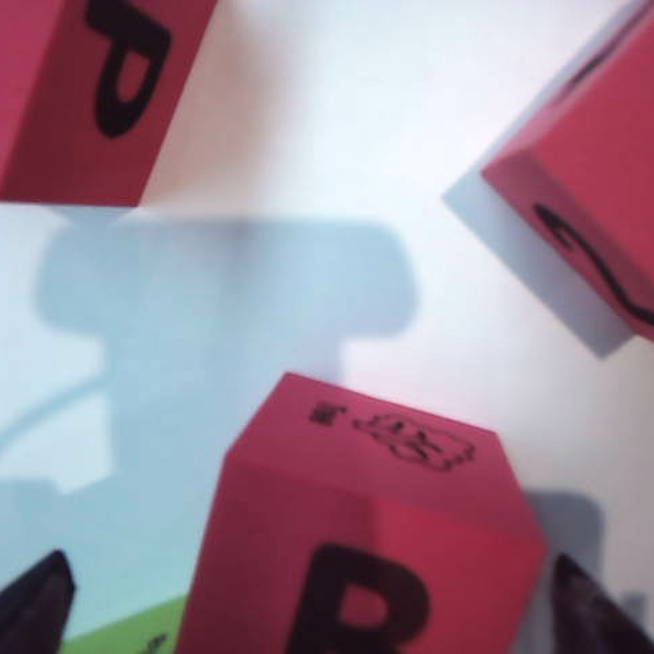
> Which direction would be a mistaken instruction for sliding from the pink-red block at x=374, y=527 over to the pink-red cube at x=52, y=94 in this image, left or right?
right
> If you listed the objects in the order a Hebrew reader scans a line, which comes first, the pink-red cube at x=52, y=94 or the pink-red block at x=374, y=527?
the pink-red block
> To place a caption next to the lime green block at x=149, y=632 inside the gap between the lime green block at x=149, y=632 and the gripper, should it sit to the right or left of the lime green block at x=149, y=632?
right
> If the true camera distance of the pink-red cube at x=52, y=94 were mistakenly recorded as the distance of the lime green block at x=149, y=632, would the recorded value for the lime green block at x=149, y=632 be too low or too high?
too low
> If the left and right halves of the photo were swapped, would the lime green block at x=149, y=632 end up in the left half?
no
